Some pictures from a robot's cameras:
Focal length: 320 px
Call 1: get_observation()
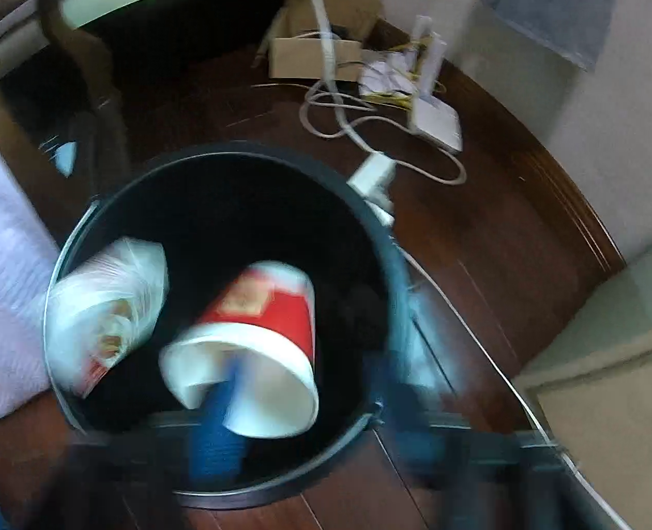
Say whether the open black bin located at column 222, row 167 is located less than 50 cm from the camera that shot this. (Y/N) Y
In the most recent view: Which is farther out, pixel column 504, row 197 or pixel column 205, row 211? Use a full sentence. Of pixel column 504, row 197 and pixel column 205, row 211, the more remote from the camera is pixel column 504, row 197.
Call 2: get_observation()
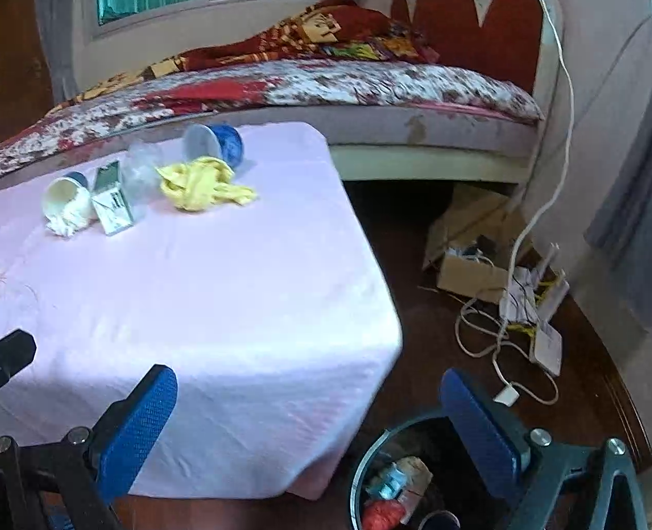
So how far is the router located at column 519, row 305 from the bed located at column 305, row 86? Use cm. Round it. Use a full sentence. The distance of the router located at column 519, row 305 from the bed located at column 305, row 86 is about 79 cm.
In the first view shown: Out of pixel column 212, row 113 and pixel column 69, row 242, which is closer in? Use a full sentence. Between pixel column 212, row 113 and pixel column 69, row 242, the one that comes first in depth is pixel column 69, row 242.
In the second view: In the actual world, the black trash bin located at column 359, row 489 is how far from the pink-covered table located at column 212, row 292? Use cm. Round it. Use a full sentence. Going straight from the black trash bin located at column 359, row 489 to the pink-covered table located at column 212, row 292 covers 27 cm.
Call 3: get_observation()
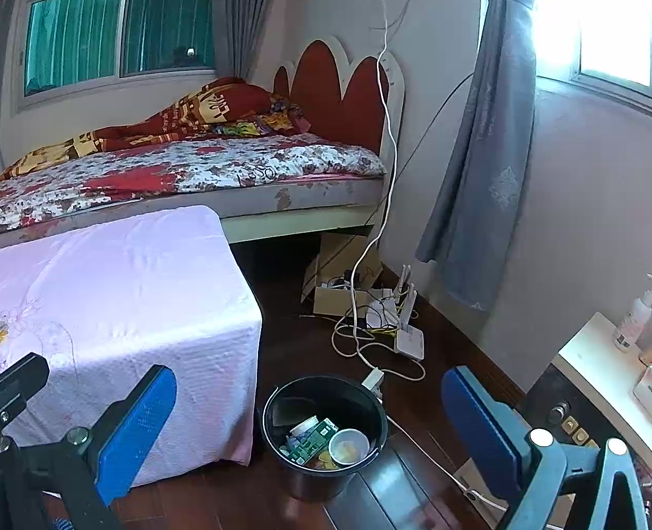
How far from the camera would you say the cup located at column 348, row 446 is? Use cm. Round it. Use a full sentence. The estimated depth of the cup located at column 348, row 446 from the camera is 60 cm.
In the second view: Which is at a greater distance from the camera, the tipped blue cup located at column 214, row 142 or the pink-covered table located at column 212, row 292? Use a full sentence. Out of the tipped blue cup located at column 214, row 142 and the pink-covered table located at column 212, row 292, the one further from the camera is the tipped blue cup.
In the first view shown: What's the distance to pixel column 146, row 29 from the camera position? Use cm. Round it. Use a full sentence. Pixel column 146, row 29 sits 54 cm from the camera.
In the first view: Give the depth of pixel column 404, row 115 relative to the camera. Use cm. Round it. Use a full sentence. The camera sees pixel column 404, row 115 at a depth of 61 cm.
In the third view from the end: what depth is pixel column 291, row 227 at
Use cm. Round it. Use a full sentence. The camera sees pixel column 291, row 227 at a depth of 26 cm.
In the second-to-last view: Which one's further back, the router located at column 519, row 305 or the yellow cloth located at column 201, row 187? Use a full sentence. Comparing how far the router located at column 519, row 305 and the yellow cloth located at column 201, row 187 are from the camera, the farther is the router.
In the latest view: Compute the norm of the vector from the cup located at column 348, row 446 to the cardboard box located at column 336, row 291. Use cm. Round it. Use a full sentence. distance from the cup located at column 348, row 446 to the cardboard box located at column 336, row 291 is roughly 64 cm
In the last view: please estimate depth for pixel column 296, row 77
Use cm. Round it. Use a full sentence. The z-distance from the camera to pixel column 296, row 77 is 177 cm.
